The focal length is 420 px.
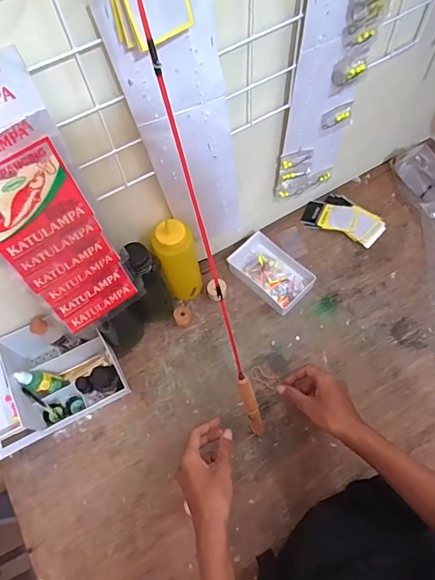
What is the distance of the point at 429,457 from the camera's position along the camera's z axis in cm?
64.5

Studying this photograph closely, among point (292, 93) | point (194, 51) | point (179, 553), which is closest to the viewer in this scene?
point (194, 51)

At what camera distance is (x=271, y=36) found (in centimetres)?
46.2

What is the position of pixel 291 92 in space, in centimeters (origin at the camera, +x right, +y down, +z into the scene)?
(9.1, -24.4, 52.3)

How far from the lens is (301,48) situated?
467 millimetres

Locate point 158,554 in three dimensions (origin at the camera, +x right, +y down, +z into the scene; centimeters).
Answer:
(-8.4, 37.5, 60.0)

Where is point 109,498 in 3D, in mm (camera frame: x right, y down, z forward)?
(-161, 308, 628)

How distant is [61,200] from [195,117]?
0.167 m

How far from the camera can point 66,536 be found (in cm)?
61.5

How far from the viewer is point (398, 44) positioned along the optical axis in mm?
568

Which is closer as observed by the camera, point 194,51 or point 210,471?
point 194,51

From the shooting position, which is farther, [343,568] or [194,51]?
[343,568]

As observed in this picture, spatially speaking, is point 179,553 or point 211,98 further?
point 179,553

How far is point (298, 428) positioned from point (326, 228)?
1.185 feet

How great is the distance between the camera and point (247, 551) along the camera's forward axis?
0.594m

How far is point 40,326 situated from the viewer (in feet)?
2.017

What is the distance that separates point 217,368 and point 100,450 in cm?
22.2

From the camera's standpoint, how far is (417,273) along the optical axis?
2.436 feet

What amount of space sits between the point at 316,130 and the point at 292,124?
4.6 centimetres

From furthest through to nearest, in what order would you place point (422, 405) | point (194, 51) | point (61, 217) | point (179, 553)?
1. point (422, 405)
2. point (179, 553)
3. point (61, 217)
4. point (194, 51)

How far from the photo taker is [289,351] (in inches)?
27.97

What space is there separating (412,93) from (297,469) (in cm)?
63.3

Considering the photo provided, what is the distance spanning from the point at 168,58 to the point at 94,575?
2.134 ft
